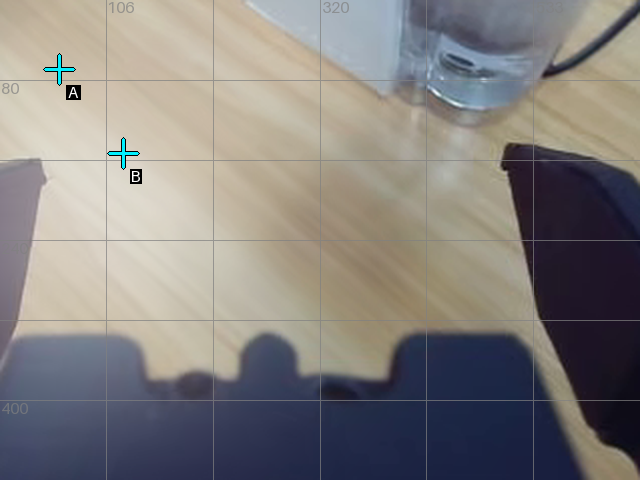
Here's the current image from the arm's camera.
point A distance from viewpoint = 0.40 m
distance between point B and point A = 0.09 m
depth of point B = 0.39 m
